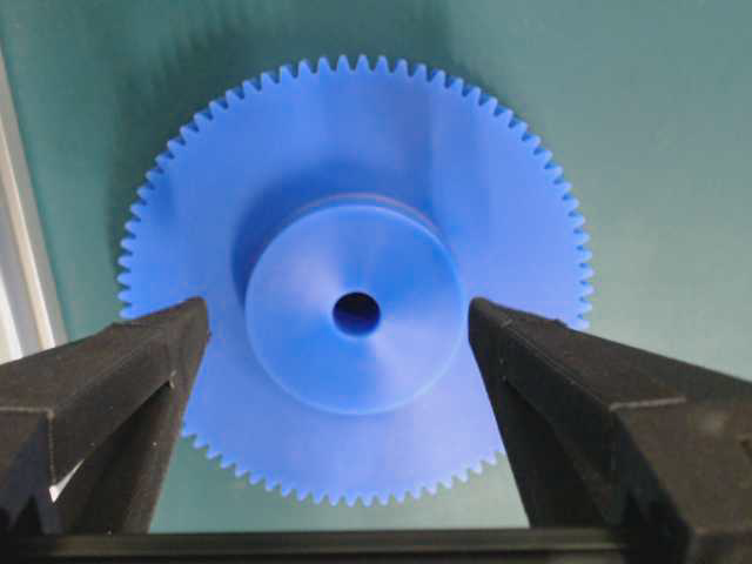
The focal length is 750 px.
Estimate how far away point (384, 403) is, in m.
0.206
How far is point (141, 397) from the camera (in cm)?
12.7
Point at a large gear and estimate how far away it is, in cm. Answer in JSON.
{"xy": [337, 206], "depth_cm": 19.1}
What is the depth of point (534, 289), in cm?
20.7
